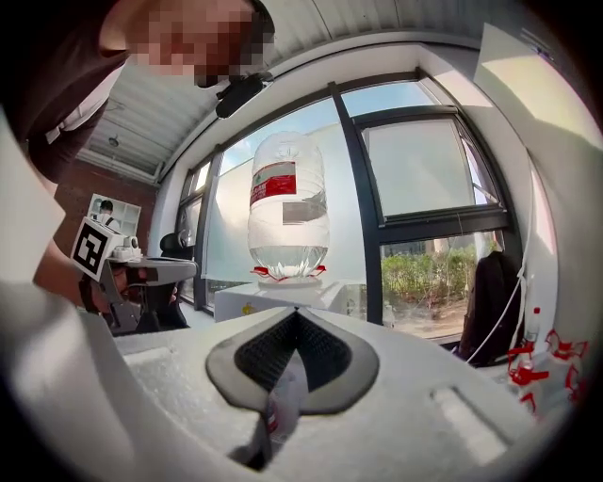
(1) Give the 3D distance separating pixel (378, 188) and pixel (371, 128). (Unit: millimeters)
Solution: 499
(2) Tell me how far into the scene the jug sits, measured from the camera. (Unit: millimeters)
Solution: 324
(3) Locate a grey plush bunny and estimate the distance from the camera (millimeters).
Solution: no grey plush bunny in this image
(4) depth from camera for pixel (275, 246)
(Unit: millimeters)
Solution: 315
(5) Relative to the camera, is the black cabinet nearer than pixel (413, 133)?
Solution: not visible
